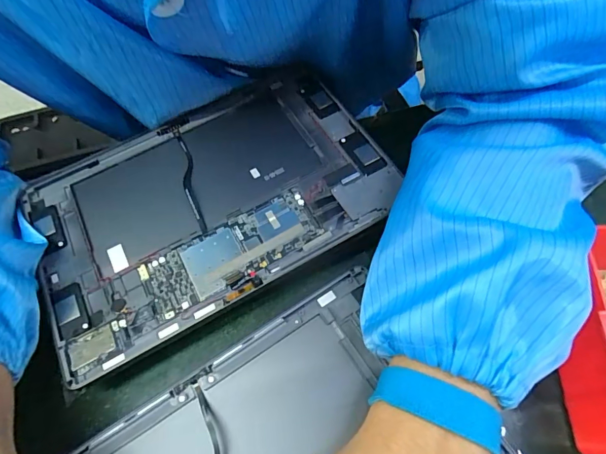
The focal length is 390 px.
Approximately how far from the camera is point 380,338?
19.5 cm

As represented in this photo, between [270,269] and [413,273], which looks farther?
[270,269]

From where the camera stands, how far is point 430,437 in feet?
0.55

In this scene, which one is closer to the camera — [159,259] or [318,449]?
[318,449]

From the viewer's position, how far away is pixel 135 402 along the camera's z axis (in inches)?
10.08

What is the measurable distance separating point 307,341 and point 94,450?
5.31 inches

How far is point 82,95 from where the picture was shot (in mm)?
295

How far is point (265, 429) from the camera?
8.87 inches

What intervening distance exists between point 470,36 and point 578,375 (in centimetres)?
20.2

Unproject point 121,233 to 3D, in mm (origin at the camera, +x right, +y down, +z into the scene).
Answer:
(-132, 5, 286)

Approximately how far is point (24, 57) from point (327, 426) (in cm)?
29.5

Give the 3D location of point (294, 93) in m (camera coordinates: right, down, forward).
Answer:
(-0.007, -0.113, 0.333)

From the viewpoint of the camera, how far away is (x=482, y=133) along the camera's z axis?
24.3 centimetres

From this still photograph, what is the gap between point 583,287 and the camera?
17.6 centimetres

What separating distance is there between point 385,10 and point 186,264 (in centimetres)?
22.0

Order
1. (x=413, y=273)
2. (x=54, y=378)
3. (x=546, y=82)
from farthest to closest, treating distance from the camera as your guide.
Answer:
(x=54, y=378) > (x=546, y=82) > (x=413, y=273)

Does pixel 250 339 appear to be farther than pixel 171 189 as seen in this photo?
No

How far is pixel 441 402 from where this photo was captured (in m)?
0.18

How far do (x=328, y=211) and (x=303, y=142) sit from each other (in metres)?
0.07

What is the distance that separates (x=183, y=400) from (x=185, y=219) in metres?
0.12

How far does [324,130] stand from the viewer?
313mm

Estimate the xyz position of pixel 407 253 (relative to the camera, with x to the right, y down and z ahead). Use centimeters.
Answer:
(5.5, 1.4, 20.7)

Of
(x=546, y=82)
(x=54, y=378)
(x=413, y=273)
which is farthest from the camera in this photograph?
(x=54, y=378)
